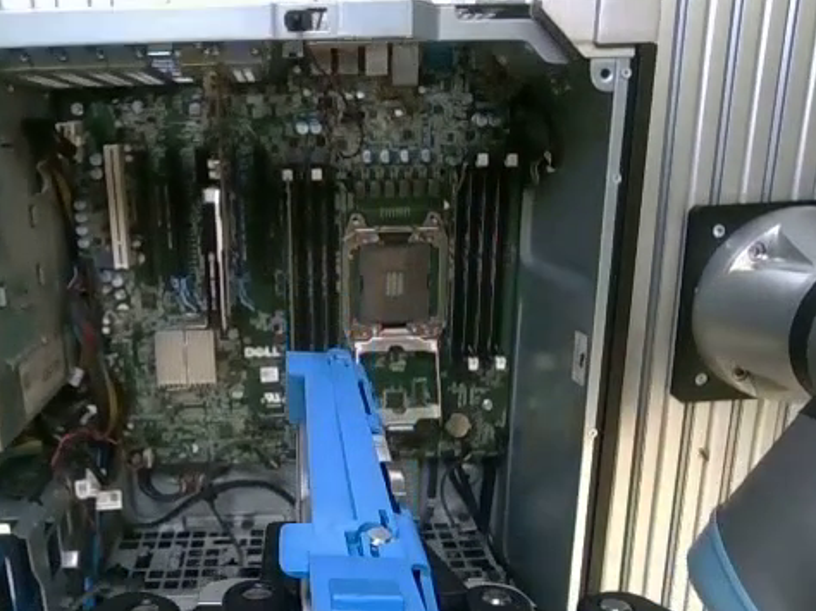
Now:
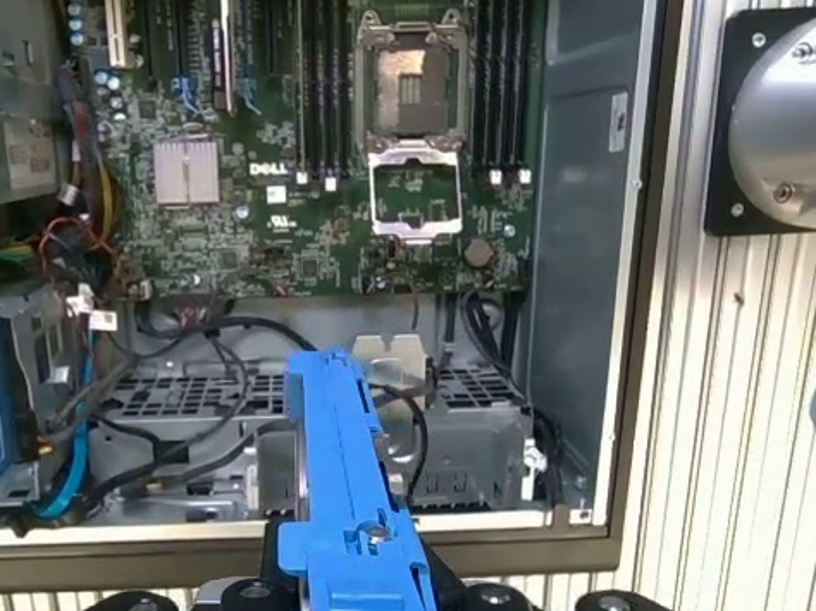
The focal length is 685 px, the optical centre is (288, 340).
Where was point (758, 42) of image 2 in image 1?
[718, 232]
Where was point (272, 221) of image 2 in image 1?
[266, 397]
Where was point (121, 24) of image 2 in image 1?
[124, 230]
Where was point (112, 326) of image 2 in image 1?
[118, 503]
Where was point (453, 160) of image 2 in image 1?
[434, 347]
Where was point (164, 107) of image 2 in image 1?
[164, 299]
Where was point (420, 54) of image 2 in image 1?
[403, 251]
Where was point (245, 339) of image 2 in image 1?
[241, 496]
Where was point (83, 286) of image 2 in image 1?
[90, 473]
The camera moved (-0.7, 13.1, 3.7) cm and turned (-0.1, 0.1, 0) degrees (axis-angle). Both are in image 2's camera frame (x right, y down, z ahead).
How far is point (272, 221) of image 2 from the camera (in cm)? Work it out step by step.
Match in image 1: (266, 397)
Lens distortion: small
Corrected for the turn = (266, 397) rotated by (0.1, -0.1, 0) degrees = (265, 396)
Parallax in y = 396 - 221 = 175 px
Pixels from centre = 396 - 340 = 56 px
Depth = (focal length × move down - pixels from centre × move ahead) / parallax = (685 × 13.1 - 56 × 3.7) / 175 = (8973.5 - 207.2) / 175 = 8766.3 / 175 = 50.1 cm
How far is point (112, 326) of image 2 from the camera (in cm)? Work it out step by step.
Match in image 1: (118, 503)
Lens distortion: small
Corrected for the turn = (118, 503) rotated by (0.1, -0.1, 0) degrees = (117, 502)
Parallax in y = 502 - 326 = 176 px
Pixels from centre = 502 - 340 = 162 px
Depth = (focal length × move down - pixels from centre × move ahead) / parallax = (685 × 13.1 - 162 × 3.7) / 176 = (8973.5 - 599.4) / 176 = 8374.1 / 176 = 47.6 cm
